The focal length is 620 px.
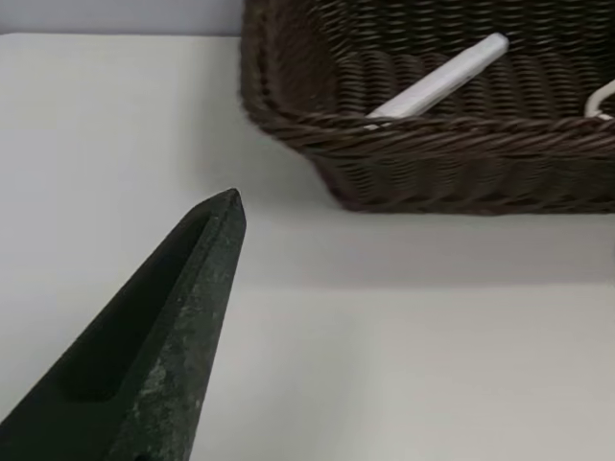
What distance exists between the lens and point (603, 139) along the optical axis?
244 millimetres

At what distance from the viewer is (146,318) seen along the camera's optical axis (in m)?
0.09

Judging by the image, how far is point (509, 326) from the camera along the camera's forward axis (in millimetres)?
305

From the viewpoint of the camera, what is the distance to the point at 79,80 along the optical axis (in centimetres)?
44.8

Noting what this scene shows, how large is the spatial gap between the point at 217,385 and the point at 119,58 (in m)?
0.26

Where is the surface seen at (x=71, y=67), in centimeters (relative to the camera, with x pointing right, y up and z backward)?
(-15.8, 11.2, -45.7)

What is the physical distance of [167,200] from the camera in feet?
1.24

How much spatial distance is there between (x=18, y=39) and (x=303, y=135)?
0.31 m

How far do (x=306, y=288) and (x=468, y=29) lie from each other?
21.4cm

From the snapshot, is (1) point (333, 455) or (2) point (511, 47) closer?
(1) point (333, 455)

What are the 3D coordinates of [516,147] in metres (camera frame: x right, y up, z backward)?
(0.088, 0.035, -0.250)

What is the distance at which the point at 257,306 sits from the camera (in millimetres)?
329

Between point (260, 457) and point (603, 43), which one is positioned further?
point (603, 43)

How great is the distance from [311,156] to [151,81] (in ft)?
0.62

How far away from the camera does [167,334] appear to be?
0.287 ft

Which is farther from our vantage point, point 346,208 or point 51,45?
point 51,45

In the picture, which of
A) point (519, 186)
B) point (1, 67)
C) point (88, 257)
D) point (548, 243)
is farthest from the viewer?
point (1, 67)

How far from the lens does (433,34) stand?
41.3 cm

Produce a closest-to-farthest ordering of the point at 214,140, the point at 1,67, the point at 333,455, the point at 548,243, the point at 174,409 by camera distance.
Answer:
1. the point at 174,409
2. the point at 333,455
3. the point at 548,243
4. the point at 214,140
5. the point at 1,67

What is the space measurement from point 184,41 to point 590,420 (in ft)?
1.20

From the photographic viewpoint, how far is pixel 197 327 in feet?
0.32

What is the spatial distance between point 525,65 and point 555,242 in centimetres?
14.1

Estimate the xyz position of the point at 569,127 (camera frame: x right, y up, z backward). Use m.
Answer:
(0.111, 0.044, -0.248)
